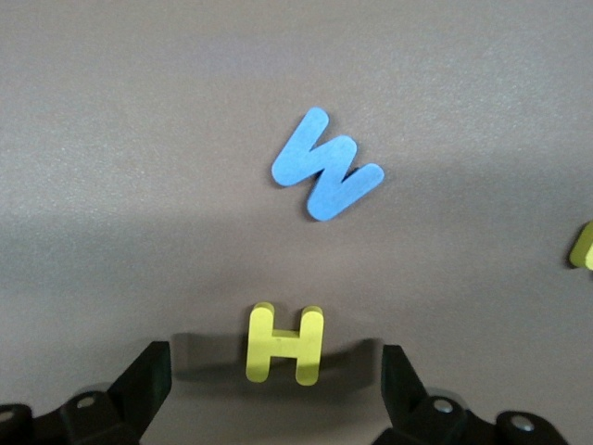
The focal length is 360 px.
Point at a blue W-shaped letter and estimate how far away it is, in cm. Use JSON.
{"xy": [301, 159], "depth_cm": 13.6}
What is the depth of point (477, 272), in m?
0.150
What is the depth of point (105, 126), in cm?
13.9
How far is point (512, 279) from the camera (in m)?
0.151
